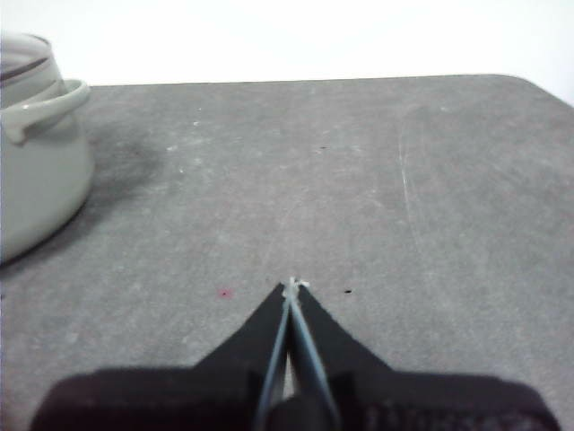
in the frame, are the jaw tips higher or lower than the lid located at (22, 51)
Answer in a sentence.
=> The jaw tips are lower in the frame.
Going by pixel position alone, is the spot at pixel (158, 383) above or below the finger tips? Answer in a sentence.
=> The spot at pixel (158, 383) appears below the finger tips in the frame.
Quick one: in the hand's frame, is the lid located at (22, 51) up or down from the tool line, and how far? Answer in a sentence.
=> That's 7.7cm up, gripper frame.
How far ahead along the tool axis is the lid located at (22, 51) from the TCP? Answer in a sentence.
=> I'd say 29.1cm.
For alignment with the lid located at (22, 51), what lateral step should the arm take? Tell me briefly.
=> Should be 24.6cm to the left.
